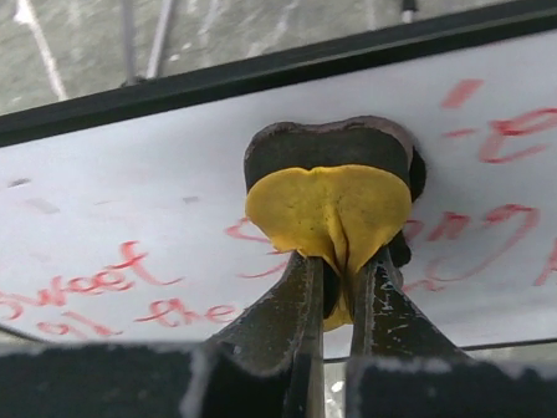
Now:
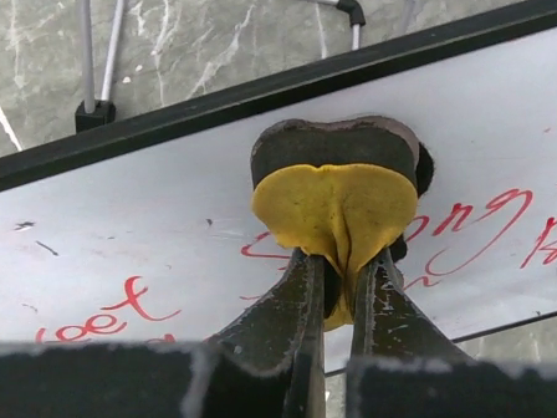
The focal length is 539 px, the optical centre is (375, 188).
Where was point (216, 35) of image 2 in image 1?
[264, 16]
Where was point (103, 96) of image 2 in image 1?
[150, 73]
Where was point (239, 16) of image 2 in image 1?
out of view
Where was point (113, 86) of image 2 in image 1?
[161, 63]
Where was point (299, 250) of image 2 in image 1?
moved
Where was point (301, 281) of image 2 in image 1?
on the gripper
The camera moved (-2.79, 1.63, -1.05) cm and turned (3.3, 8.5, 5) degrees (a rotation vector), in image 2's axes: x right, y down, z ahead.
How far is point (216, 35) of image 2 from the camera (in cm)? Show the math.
In image 1: (264, 16)
Lens distortion: small
Without the rotation = (264, 16) rotated by (-3.3, -8.5, -5) degrees = (166, 57)
Parallax in x = 166 - 216 = -50 px
Pixels from centre = 166 - 375 = -209 px
Depth = (focal length * move right - pixels from centre * move ahead) / parallax = (539 * (-2.79) - (-209) * (-1.05)) / (-50) = (-1503.81 - 219.45) / (-50) = -1723.26 / (-50) = 34.5 cm
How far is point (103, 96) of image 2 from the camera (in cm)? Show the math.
In image 1: (150, 73)
Lens distortion: small
Without the rotation = (150, 73) rotated by (-3.3, -8.5, -5) degrees = (43, 122)
Parallax in x = 43 - 103 = -60 px
Pixels from centre = 43 - 375 = -332 px
Depth = (focal length * move right - pixels from centre * move ahead) / parallax = (539 * (-2.79) - (-332) * (-1.05)) / (-60) = (-1503.81 - 348.6) / (-60) = -1852.41 / (-60) = 30.9 cm
